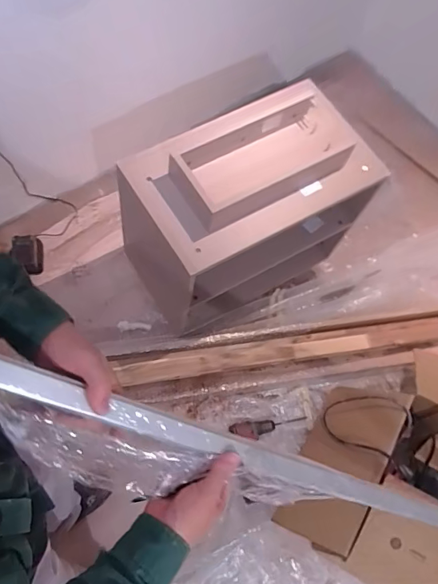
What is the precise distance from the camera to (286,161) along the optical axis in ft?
3.827

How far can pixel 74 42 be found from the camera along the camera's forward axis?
4.286 feet

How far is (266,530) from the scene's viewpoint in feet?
3.953

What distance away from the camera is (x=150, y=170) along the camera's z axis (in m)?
1.145

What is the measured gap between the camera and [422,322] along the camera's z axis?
59.83 inches

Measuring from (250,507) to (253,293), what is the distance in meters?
0.666

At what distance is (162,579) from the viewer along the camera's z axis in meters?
0.402

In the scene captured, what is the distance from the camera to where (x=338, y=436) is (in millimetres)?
1271

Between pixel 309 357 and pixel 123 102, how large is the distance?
3.774 ft

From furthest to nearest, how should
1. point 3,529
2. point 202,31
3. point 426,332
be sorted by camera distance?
point 202,31, point 426,332, point 3,529

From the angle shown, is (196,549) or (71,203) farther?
(71,203)

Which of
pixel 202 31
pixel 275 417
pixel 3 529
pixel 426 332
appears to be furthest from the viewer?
pixel 202 31

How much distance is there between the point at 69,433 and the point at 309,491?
0.348 metres

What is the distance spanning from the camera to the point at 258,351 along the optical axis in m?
1.356

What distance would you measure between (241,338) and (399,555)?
27.89 inches

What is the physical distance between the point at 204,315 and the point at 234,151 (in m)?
0.494

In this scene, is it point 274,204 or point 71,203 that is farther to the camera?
point 71,203

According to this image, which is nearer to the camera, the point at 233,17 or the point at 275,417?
the point at 275,417

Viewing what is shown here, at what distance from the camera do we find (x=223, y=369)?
1.335 metres

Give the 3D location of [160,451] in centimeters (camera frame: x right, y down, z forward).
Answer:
(-6.5, 17.6, 45.2)

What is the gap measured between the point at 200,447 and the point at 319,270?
1.248m

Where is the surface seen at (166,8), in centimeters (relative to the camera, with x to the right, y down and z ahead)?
(-18.9, -89.8, 158.8)

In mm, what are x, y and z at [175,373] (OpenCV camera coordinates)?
(-133, 251, 1281)
